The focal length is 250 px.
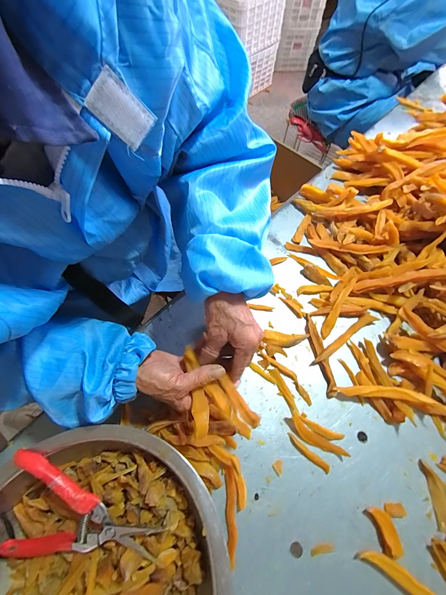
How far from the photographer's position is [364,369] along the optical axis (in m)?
0.409

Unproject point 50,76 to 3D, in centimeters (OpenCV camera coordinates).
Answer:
(-9.7, -12.4, 14.0)

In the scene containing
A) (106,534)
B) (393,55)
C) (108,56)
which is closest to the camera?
(108,56)

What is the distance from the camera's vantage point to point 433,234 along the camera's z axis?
477mm

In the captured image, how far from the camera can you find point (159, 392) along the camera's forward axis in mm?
296

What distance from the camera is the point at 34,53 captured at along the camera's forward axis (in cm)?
13.3

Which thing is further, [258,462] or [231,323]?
[258,462]

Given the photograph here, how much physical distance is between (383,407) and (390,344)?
10.1 centimetres

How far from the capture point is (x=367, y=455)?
0.364 meters

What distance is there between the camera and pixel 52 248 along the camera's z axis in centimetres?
20.7

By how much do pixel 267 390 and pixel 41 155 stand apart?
0.384 meters

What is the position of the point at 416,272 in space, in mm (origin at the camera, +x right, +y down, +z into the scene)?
(338, -43, 435)

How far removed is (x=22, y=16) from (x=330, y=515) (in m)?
0.532

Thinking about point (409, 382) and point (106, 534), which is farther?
point (409, 382)

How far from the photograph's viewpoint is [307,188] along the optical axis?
545 mm

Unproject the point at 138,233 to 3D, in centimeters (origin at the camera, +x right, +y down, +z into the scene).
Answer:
(-12.4, -9.4, 36.5)

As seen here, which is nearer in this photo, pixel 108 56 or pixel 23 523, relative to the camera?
pixel 108 56

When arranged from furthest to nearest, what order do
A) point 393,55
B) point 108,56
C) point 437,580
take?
point 393,55
point 437,580
point 108,56

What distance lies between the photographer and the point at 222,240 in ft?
0.947

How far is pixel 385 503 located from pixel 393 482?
1.18 inches

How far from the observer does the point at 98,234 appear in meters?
0.245

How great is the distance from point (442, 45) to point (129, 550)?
4.578 ft

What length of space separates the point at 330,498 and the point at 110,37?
50.8 cm
